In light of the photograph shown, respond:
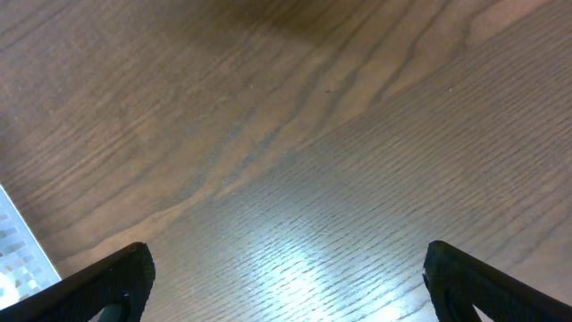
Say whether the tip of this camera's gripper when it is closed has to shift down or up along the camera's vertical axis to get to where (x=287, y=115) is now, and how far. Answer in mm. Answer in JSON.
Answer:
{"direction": "up", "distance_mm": 69}

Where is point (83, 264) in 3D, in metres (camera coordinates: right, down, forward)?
(-0.180, 0.094, 0.259)

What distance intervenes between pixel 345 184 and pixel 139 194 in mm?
171

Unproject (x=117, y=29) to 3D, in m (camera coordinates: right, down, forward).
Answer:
(-0.130, -0.102, 0.225)

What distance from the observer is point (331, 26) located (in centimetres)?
21.1

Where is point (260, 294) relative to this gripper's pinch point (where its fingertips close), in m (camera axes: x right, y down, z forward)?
(-0.019, 0.081, 0.153)

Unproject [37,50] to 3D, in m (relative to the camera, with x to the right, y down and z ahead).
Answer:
(-0.200, -0.089, 0.233)

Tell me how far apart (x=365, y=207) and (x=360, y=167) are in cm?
3.2

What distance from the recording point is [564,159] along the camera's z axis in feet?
0.688

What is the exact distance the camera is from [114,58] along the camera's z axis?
9.00 inches

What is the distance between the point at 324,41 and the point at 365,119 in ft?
0.212

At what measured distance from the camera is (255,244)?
0.241 metres

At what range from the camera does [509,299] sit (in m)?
0.061

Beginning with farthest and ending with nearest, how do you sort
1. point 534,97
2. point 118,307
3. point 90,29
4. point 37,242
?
1. point 37,242
2. point 90,29
3. point 534,97
4. point 118,307

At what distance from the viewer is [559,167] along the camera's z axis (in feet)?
0.691

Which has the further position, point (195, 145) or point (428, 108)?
point (195, 145)

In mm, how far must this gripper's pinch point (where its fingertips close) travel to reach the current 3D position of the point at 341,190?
141

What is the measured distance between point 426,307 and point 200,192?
208 millimetres

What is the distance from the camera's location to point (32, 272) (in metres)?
0.247

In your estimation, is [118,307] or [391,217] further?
[391,217]

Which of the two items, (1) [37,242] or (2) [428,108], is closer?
(2) [428,108]

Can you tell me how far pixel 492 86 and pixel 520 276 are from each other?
15.0 centimetres

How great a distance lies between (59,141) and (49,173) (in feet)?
0.098

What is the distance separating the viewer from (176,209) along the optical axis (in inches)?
9.57

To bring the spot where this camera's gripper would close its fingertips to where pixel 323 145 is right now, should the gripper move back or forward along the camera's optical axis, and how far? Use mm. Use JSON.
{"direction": "forward", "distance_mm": 129}

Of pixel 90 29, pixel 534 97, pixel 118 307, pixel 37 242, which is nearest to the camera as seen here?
pixel 118 307

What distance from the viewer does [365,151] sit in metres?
0.222
